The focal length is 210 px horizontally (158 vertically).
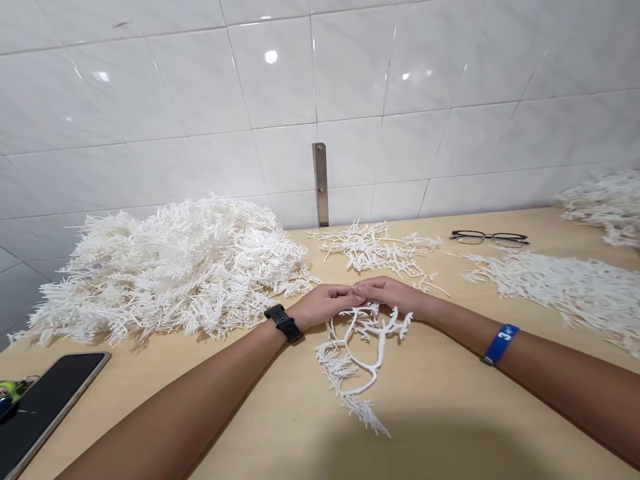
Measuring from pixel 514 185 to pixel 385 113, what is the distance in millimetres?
477

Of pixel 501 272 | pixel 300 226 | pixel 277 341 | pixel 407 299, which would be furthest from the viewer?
pixel 300 226

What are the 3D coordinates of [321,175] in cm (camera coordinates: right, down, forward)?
(0.3, -22.5, 56.7)

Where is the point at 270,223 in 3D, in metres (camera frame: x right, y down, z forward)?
(-0.115, -0.052, 0.480)

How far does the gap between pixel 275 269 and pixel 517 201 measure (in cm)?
80.1

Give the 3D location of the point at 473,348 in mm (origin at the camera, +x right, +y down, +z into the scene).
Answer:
(200, 189, 297)

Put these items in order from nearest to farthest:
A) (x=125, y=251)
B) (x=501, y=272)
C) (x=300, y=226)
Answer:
1. (x=125, y=251)
2. (x=501, y=272)
3. (x=300, y=226)

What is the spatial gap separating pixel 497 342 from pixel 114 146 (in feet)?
2.77

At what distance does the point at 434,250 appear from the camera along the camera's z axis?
528mm

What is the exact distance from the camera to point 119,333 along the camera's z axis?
0.865ft

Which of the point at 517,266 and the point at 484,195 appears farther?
the point at 484,195

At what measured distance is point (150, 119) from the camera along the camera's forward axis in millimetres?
427

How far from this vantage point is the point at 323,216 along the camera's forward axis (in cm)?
66.3

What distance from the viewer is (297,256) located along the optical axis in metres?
0.42

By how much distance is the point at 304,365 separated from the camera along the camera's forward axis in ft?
0.97

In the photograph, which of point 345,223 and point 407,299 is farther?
point 345,223

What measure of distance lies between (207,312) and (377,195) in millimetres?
580

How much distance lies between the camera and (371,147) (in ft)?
1.80

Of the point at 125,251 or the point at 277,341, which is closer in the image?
the point at 277,341

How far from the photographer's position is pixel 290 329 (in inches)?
10.96

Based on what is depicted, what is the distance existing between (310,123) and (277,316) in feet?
1.76

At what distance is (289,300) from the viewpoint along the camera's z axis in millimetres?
393

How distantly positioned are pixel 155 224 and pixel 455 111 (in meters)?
0.69
